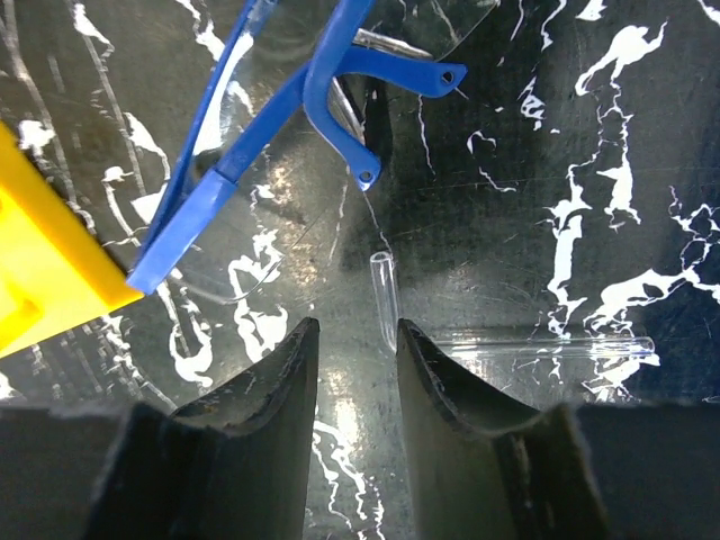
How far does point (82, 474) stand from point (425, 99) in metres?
0.124

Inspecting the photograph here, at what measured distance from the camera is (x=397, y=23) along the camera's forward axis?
11.9 cm

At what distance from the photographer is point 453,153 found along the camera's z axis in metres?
0.136

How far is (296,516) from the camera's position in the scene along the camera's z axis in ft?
0.311

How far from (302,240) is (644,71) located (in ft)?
0.376

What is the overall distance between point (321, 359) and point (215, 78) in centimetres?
11.4

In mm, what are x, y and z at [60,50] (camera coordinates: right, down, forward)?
(-96, -71, 137)

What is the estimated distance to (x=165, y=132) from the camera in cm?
14.6

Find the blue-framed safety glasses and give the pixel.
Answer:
(269, 123)

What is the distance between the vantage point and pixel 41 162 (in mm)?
159

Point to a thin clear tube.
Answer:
(383, 297)

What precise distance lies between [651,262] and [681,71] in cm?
5.8

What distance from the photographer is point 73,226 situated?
0.546ft

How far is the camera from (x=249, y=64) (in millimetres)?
130

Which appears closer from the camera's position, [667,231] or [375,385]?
[667,231]

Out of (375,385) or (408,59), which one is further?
(375,385)

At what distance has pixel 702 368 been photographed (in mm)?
162

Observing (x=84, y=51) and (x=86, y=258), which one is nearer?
(x=84, y=51)

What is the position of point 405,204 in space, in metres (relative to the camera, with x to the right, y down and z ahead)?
(0.014, -0.023, 0.147)
